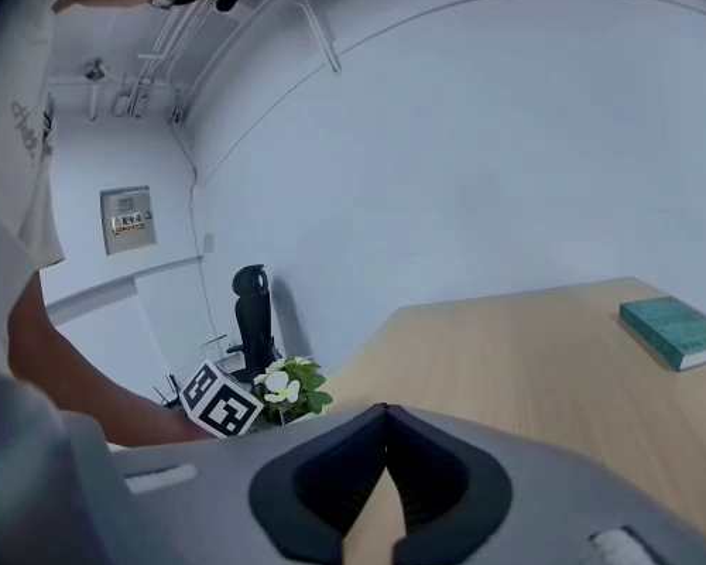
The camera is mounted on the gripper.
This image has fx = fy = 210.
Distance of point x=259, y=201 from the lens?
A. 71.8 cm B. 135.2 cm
B.
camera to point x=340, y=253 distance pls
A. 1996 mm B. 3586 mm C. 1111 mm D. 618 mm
C.
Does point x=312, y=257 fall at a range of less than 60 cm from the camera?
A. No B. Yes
A.
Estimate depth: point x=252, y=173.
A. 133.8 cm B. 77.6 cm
A.
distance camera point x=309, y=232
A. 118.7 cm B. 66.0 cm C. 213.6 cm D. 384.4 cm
A.
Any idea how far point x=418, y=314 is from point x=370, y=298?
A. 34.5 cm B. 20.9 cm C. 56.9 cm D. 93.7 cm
A.
